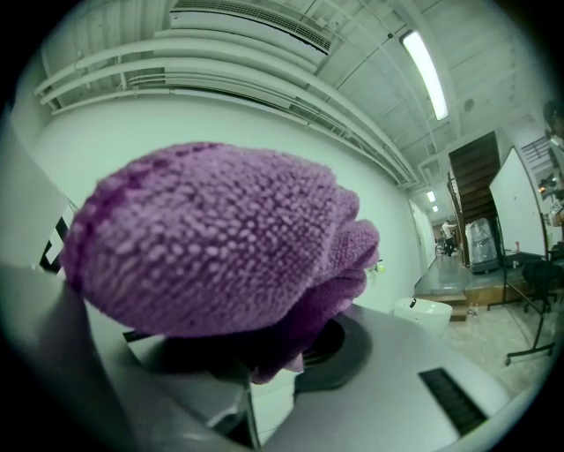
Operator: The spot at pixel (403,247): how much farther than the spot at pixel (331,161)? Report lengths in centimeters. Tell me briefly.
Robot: I'd say 53 cm.
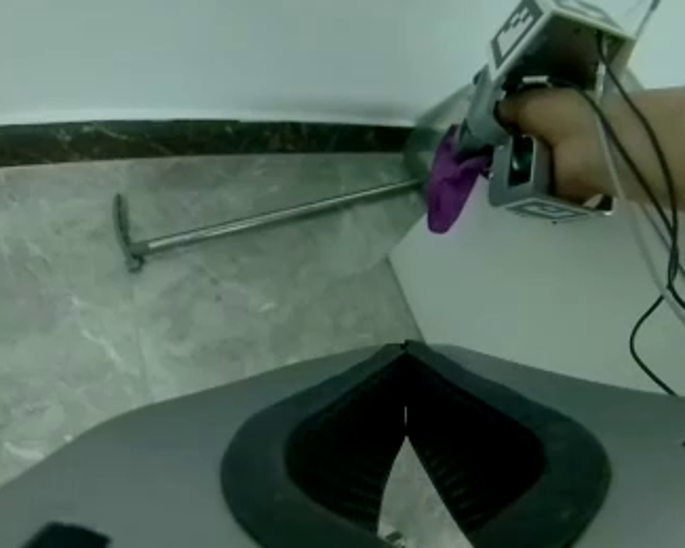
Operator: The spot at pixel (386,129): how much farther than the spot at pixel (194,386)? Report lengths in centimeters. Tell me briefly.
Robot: I'd say 23 cm.
